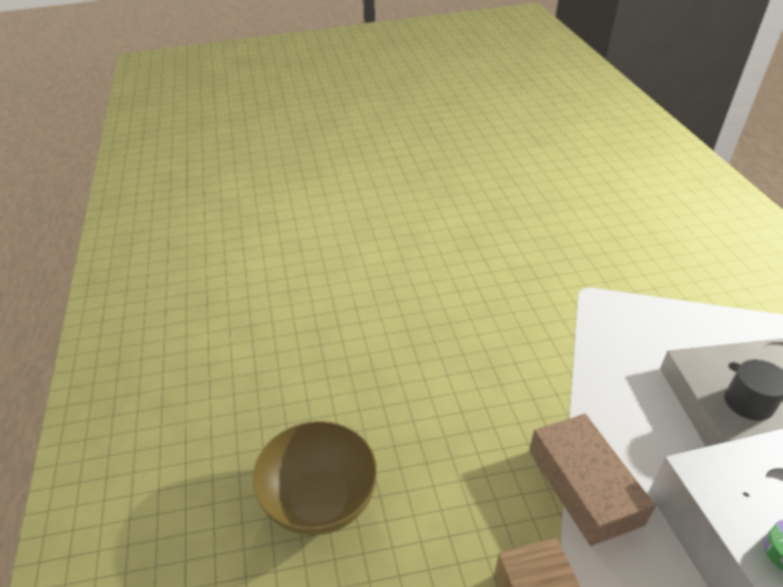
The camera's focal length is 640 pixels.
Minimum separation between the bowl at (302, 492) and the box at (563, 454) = 16.7 cm
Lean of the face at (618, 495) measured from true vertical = 90°
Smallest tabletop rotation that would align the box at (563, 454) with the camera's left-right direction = 69°
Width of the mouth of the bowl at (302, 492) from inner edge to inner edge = 11.7 cm
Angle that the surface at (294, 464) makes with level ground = 43°
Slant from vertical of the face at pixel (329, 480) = 89°
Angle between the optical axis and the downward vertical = 48°
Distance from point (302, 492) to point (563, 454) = 26.4 cm
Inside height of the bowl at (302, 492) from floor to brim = 4.6 cm
